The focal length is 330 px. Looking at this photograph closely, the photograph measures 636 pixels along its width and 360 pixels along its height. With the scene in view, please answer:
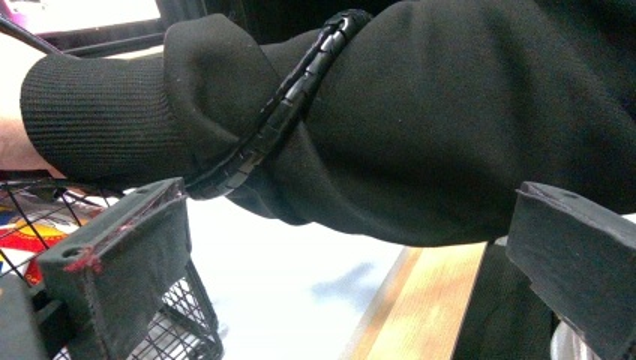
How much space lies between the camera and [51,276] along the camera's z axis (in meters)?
0.053

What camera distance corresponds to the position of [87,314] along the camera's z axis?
0.055 metres

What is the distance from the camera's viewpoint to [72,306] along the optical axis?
2.16 inches
